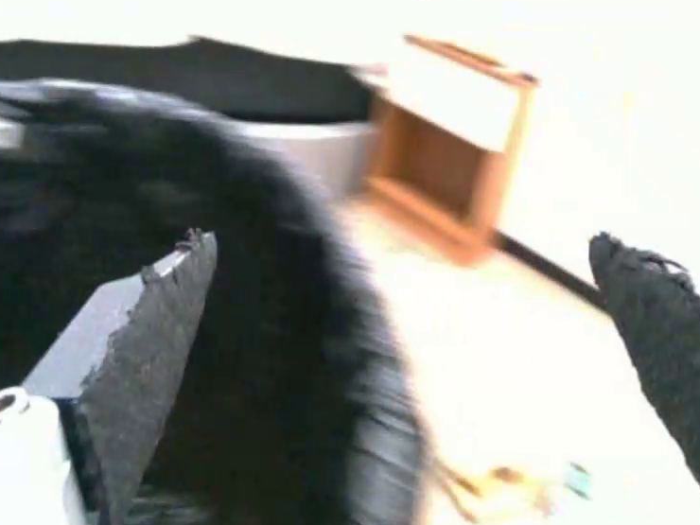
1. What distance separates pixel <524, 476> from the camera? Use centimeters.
69 cm
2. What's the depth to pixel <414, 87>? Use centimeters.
138 cm
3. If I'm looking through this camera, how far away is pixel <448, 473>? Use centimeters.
68 cm
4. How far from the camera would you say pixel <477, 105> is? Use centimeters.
128 cm
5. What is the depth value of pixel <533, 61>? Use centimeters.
148 cm
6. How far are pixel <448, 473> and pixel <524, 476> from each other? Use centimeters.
12 cm
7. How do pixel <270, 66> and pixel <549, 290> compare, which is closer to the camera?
pixel <270, 66>
